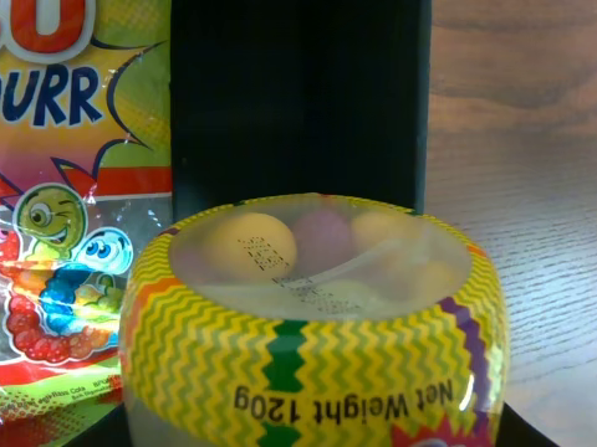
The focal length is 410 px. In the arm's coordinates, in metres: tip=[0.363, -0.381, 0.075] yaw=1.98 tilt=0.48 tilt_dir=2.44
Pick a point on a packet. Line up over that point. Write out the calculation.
Packet: at (40, 159)
Where the gripper would land: (225, 262)
Offset right in the image ≈ -0.054 m
Offset up in the image ≈ 0.046 m
Image right, in the arm's axes = (cos(yaw), sin(yaw)) = (cos(1.98), sin(1.98)) = (-0.398, 0.917)
Image up, in the arm's axes = (-sin(yaw), cos(yaw)) = (-0.917, -0.398)
Move = offset right × image right + offset up × image up = -0.054 × (-0.398, 0.917) + 0.046 × (-0.917, -0.398) = (-0.021, -0.068) m
Goal = tip + move = (0.363, -0.381) + (-0.021, -0.068) = (0.342, -0.449) m
Distance to move = √((-0.021)² + (-0.068)²) = 0.071 m
Lined up already (within 0.02 m)? 0.071 ≥ 0.02, so no
